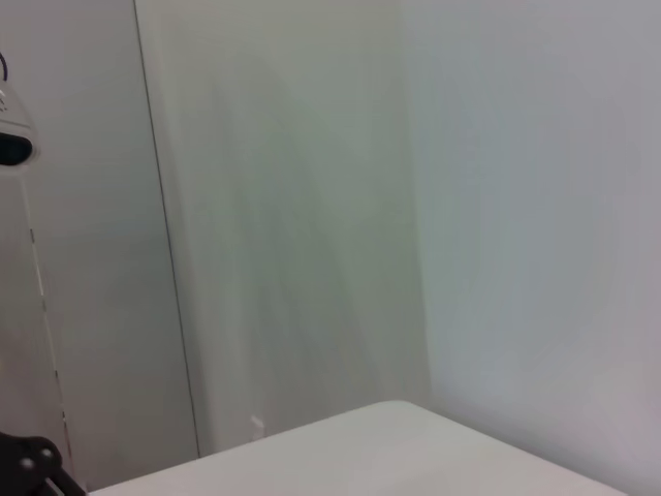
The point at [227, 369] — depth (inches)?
Close to 47.7 inches.
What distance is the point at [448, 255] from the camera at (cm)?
Approximately 62.8 centimetres.
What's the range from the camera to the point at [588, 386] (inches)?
I'd say 19.6 inches.
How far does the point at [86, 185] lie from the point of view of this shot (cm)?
130.1 centimetres from the camera.
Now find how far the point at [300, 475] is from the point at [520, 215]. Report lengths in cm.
Estimated: 29.3 centimetres.
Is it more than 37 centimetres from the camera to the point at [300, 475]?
Yes
